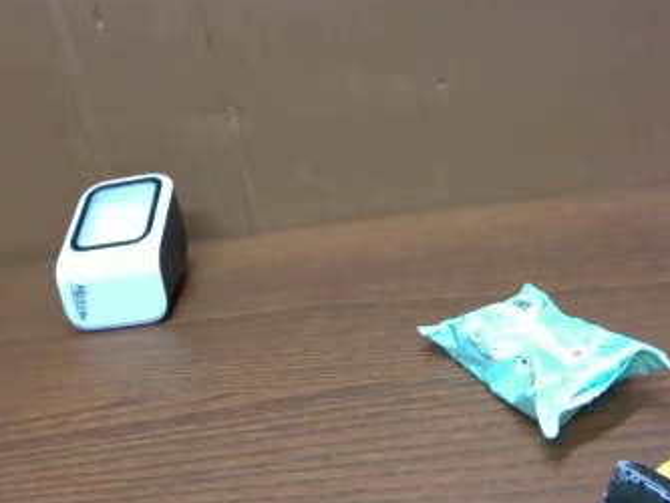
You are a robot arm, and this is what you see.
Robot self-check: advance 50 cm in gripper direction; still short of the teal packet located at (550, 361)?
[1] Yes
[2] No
[2]
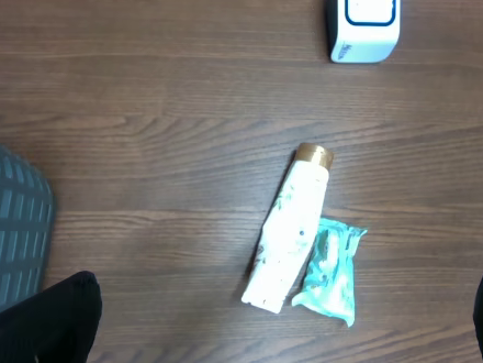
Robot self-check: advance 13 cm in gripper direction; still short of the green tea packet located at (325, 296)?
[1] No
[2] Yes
[2]
